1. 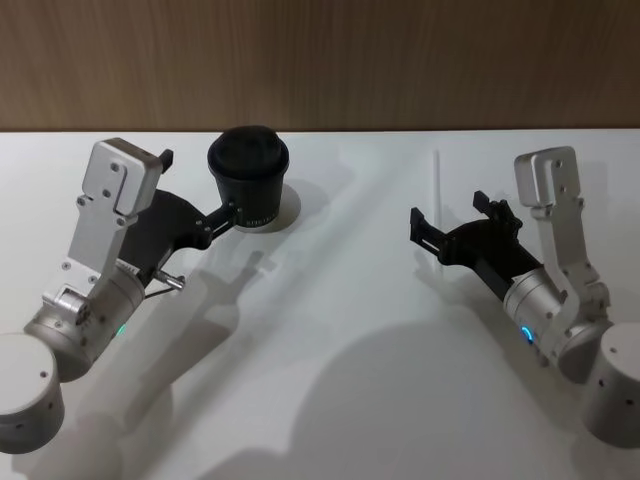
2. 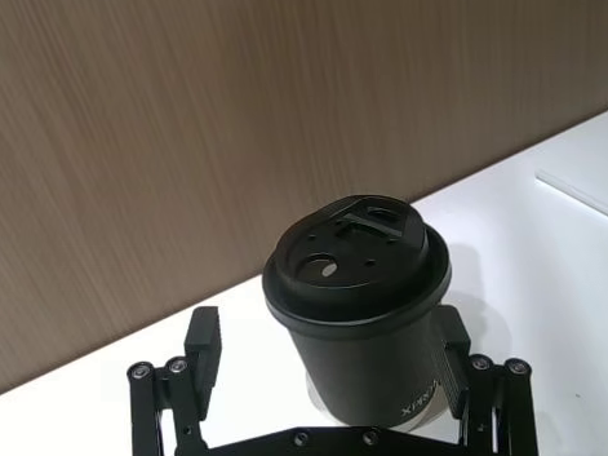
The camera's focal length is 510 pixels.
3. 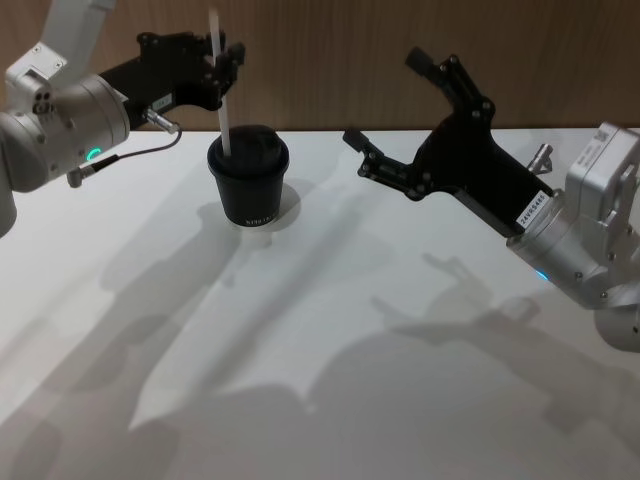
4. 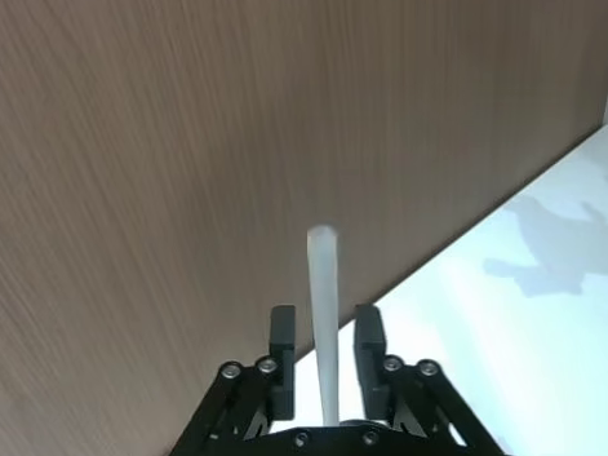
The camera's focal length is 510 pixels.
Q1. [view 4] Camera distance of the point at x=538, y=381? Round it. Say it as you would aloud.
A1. Forty centimetres

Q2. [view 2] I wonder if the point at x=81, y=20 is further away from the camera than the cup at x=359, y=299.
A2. Yes

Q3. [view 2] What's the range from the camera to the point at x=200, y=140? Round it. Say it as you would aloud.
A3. Thirty-six centimetres

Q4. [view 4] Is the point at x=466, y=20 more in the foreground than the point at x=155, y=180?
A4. No

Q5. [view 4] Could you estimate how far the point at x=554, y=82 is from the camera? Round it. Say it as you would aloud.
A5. Fifty-eight centimetres

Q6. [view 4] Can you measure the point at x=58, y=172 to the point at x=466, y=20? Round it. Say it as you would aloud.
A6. Thirty-five centimetres

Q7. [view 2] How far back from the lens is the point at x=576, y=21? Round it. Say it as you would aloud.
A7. Forty-seven centimetres

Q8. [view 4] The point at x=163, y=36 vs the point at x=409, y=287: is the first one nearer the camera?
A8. Yes

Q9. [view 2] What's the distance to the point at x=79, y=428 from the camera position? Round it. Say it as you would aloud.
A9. Thirty-two centimetres

